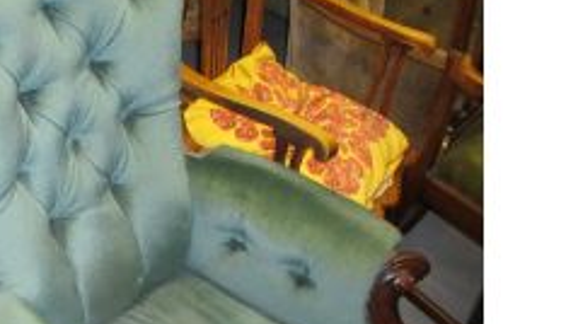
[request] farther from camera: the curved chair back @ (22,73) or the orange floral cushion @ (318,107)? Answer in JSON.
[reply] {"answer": "orange floral cushion"}
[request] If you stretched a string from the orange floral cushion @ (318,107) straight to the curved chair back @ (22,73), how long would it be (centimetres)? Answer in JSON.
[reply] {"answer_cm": 79.4}
